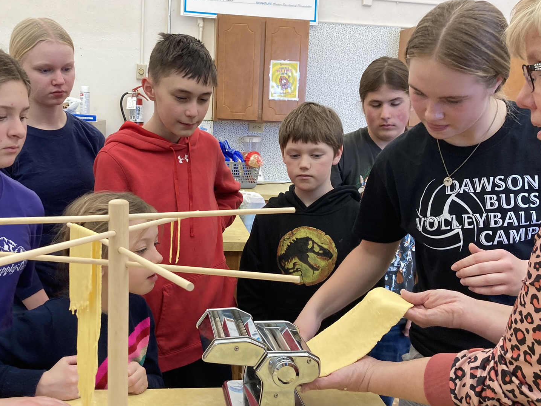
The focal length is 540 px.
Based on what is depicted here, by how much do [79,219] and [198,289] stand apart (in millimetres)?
1222

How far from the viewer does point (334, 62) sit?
14.9 feet

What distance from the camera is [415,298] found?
3.49 ft

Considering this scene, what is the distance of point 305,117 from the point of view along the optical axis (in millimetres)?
1832

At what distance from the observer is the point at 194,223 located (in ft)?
5.65

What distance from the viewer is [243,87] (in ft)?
13.4

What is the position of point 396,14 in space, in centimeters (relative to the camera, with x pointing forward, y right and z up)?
(464, 107, 159)

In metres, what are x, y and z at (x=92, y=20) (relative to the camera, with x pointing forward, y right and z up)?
(4.24, -1.40, 1.44)

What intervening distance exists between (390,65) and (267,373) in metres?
1.61

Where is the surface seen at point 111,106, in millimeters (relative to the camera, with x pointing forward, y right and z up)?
(4345, -1291, 780)

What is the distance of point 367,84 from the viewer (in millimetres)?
2222

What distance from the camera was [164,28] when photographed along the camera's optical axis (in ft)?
14.1

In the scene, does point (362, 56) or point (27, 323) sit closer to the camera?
point (27, 323)

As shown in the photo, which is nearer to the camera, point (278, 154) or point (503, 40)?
point (503, 40)

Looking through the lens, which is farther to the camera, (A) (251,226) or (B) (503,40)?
(A) (251,226)

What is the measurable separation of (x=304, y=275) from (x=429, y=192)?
589 millimetres

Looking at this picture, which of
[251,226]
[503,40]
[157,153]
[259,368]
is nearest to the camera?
[259,368]

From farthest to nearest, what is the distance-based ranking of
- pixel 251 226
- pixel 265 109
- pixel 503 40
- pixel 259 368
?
pixel 265 109 > pixel 251 226 > pixel 503 40 > pixel 259 368

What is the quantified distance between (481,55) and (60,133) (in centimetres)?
136

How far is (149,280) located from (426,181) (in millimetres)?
666

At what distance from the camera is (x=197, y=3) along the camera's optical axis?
4262 millimetres

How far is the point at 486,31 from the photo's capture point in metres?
1.11

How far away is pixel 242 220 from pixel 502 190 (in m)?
1.67
